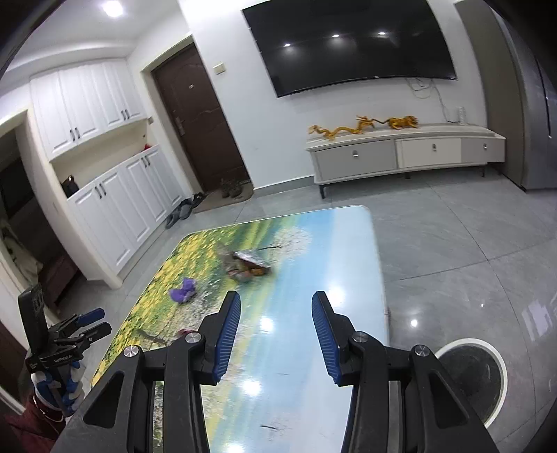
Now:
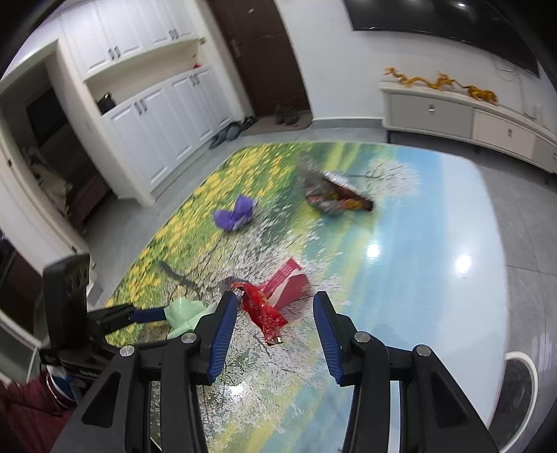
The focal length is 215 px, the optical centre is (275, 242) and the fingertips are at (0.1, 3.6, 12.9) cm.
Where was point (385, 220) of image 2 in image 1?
[280, 277]
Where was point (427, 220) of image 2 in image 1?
[311, 270]
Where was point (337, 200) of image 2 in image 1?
[247, 271]
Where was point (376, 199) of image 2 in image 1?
[275, 263]
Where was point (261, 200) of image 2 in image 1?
[200, 279]
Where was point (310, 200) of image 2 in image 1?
[229, 274]
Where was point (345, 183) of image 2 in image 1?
[249, 258]
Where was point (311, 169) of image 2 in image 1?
[225, 253]
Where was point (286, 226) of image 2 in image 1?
[217, 294]
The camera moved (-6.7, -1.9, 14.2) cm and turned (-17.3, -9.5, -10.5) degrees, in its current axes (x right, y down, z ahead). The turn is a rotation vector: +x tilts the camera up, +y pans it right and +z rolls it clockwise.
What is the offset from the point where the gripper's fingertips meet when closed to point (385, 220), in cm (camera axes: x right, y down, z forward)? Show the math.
Same point in image 1: (280, 277)
Lens distortion: too large to triangulate
Depth ≈ 24.7 cm
Right of the camera ≈ 14.0 cm
Down from the camera ≈ -2.9 cm
From the fingertips = (right, down, depth) − fingertips = (14.0, -2.9, 24.7) − (0.1, 3.6, 12.9) = (13.9, -6.5, 11.8) cm
Would closing now pinch that exact spot? no
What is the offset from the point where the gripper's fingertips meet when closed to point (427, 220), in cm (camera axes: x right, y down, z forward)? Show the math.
Same point in image 1: (311, 270)
Lens distortion: too large to triangulate
Depth ≈ 22.3 cm
Right of the camera ≈ 19.4 cm
Down from the camera ≈ -2.8 cm
From the fingertips = (right, down, depth) − fingertips = (19.4, -2.8, 22.3) − (0.1, 3.6, 12.9) = (19.3, -6.4, 9.4) cm
Would closing now pinch that exact spot? no
